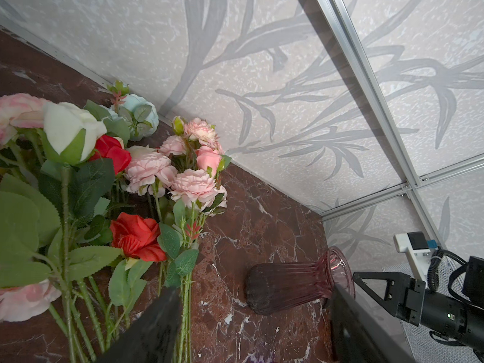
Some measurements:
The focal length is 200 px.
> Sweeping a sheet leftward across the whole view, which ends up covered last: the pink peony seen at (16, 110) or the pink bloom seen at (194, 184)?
the pink peony
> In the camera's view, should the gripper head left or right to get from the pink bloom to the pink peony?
left
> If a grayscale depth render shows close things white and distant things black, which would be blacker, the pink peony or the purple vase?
the purple vase
